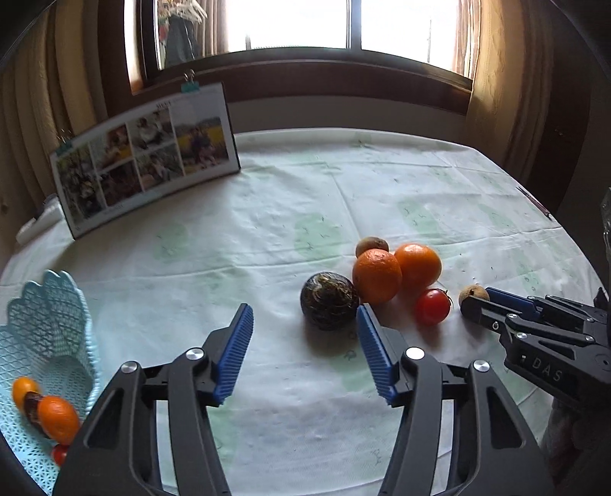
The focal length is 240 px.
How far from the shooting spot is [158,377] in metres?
0.065

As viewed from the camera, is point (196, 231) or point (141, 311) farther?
point (196, 231)

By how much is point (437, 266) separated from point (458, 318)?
47 mm

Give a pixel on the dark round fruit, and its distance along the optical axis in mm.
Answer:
(329,300), 150 mm

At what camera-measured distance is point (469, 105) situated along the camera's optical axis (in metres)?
0.584

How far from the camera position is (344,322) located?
0.151 m

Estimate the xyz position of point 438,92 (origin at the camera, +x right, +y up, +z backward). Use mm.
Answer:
(477, 556, -586)

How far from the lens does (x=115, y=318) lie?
0.154 m

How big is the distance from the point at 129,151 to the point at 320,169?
281 millimetres

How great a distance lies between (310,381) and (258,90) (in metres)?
0.704

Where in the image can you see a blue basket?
(50, 343)

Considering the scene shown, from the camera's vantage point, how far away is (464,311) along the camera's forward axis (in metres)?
0.146

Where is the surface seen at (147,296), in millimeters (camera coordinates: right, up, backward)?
(-139, -41, -173)

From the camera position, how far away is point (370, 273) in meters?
0.154

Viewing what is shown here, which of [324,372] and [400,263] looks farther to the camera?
[400,263]

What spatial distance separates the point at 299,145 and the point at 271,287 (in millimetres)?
296

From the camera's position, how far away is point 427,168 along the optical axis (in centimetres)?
34.7

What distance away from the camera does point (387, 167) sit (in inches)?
13.31

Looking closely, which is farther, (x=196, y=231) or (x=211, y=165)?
(x=211, y=165)
